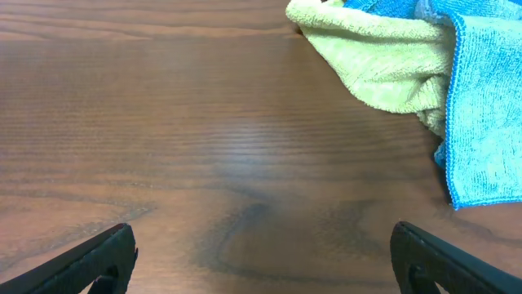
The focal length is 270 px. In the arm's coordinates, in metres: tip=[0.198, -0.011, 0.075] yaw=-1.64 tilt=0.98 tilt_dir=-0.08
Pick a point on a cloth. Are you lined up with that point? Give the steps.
Cloth: pixel (388, 54)
Spot straight below the gripper: (255, 271)
Error right in the picture ≈ 0.104 m
Error up in the picture ≈ 0.155 m
Picture right, in the arm's axes = (cos(yaw), sin(yaw)) = (cos(-1.64), sin(-1.64)) = (-0.069, -0.998)
Picture up, in the arm's axes = (-sin(yaw), cos(yaw)) = (0.998, -0.069)
Move = error right × picture right + error up × picture up = 0.104 × (-0.069, -0.998) + 0.155 × (0.998, -0.069) = (0.148, -0.114) m
Target = tip + move = (0.198, -0.011) + (0.148, -0.114) = (0.346, -0.125) m
Length of the move = √(0.148² + (-0.114)²) = 0.187 m
Lined up (within 0.02 m)? 0.187 ≥ 0.02, so no
